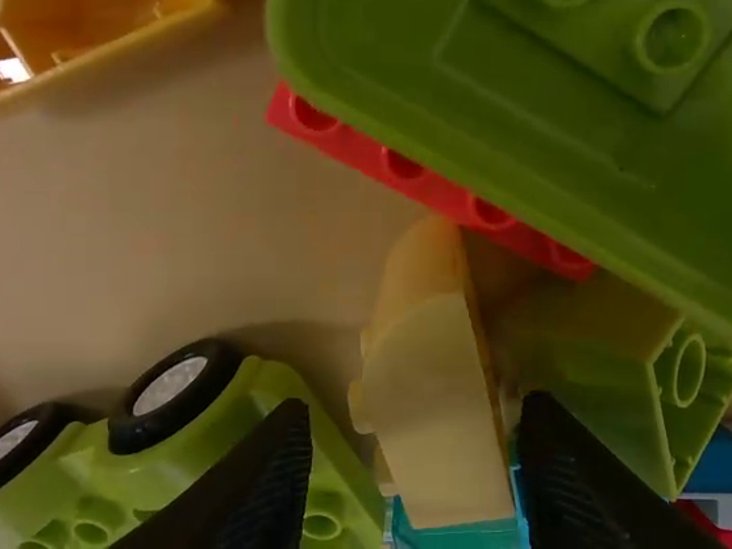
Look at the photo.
If the robot grabbed at the view's centre and missed the light green block near (601, 378), which way should the next attempt move, left or right?
right

Seen from the camera, does reaching the light green block near (601, 378) from its right put the hand between the yellow block near (436, 432) and the light green block near (601, 378)?
no

